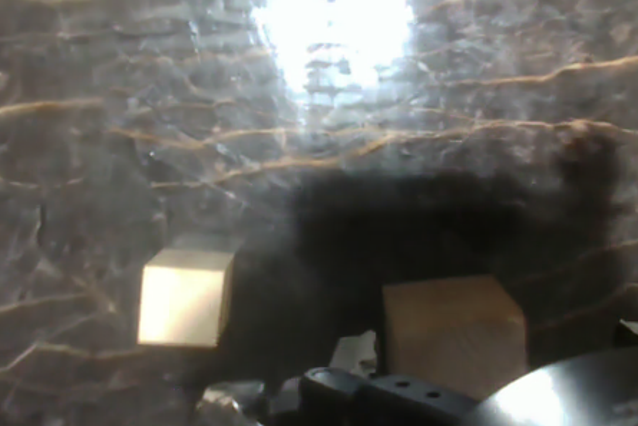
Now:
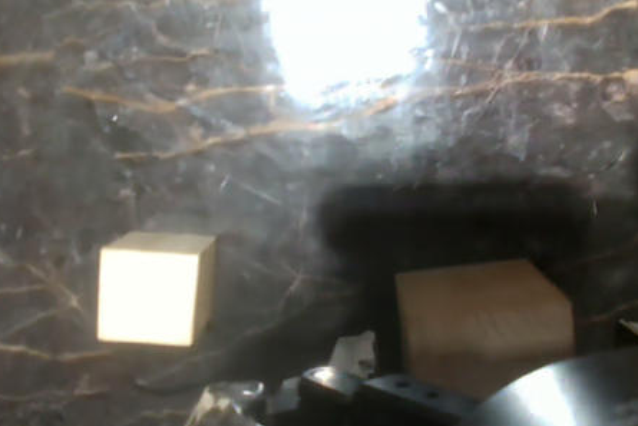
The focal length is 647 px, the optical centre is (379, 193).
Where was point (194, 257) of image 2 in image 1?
[220, 272]
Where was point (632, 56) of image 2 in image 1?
[578, 108]
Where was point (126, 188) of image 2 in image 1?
[159, 212]
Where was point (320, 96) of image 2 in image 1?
[323, 137]
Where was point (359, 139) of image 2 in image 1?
[354, 173]
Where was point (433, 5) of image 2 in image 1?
[417, 64]
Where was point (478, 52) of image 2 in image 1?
[453, 103]
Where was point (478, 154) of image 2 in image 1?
[452, 187]
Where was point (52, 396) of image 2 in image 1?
[89, 388]
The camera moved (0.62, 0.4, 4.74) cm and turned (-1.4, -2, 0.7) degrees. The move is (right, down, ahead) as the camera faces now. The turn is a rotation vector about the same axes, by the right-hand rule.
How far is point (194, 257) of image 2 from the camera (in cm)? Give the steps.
Same point in image 1: (220, 272)
Lens distortion: small
Corrected for the turn = (220, 272) rotated by (1.4, 2, -0.7) degrees = (245, 257)
Disparity in x = 245 - 194 = 51 px
Pixels from centre = 245 - 379 = -134 px
Depth = (focal length * move right - pixels from centre * move ahead) / disparity = (647 * 0.62 - (-134) * 4.74) / 51 = (401.14 - (-635.16)) / 51 = 1036.3 / 51 = 20.3 cm
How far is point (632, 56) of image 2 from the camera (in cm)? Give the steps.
Same point in image 1: (578, 108)
Lens distortion: small
Corrected for the turn = (578, 108) rotated by (1.4, 2, -0.7) degrees = (603, 88)
Disparity in y = 88 - 56 = 32 px
Pixels from centre = 88 - 193 = -105 px
Depth = (focal length * move down - pixels from centre * move ahead) / disparity = (647 * 0.4 - (-105) * 4.74) / 32 = (258.8 - (-497.7)) / 32 = 756.5 / 32 = 23.6 cm
